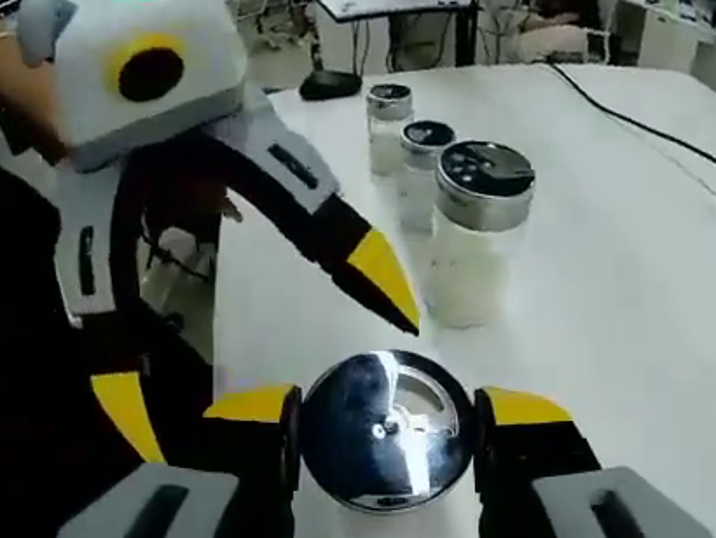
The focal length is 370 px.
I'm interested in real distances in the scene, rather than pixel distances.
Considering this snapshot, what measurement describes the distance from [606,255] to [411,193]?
0.629 ft

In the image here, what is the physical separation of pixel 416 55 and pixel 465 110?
2343 mm

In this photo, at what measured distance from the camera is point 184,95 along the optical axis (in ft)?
0.337

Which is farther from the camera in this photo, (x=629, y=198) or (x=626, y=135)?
(x=626, y=135)

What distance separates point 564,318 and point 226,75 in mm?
269

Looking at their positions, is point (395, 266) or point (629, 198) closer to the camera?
point (395, 266)

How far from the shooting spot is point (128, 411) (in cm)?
10.7

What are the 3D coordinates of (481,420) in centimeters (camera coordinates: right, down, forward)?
(3.5, 4.5, 9.7)

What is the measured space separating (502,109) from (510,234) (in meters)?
0.379

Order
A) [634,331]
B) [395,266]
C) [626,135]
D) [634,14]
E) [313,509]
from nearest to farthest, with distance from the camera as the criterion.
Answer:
[395,266] → [313,509] → [634,331] → [626,135] → [634,14]

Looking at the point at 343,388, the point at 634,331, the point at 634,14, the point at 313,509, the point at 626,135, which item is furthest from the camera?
the point at 634,14

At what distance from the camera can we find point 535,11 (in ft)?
5.155

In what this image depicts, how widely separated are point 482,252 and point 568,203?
0.209m

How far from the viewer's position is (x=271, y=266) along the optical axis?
31.4 cm

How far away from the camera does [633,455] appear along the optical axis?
0.171 meters

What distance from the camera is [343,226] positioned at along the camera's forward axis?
15.0cm

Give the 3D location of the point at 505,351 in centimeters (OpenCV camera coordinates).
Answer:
(10.2, 6.1, 24.0)

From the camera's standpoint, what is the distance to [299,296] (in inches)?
11.46

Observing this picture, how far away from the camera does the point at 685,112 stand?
0.467m

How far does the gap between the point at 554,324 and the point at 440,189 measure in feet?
0.489

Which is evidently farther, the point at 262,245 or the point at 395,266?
the point at 262,245

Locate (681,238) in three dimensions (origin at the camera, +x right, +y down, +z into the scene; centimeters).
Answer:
(34.2, -2.0, 27.9)

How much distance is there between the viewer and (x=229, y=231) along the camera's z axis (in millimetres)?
348
